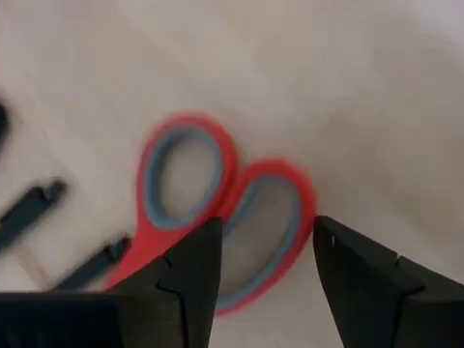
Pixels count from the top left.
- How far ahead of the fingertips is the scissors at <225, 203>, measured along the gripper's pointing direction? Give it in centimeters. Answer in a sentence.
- Looking down the gripper's axis, the fingertips are behind the scissors at <225, 203> by 1.3 cm.
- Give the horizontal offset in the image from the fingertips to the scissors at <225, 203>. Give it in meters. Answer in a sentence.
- To line the gripper up with the scissors at <225, 203>, it needs to move 0.014 m left.
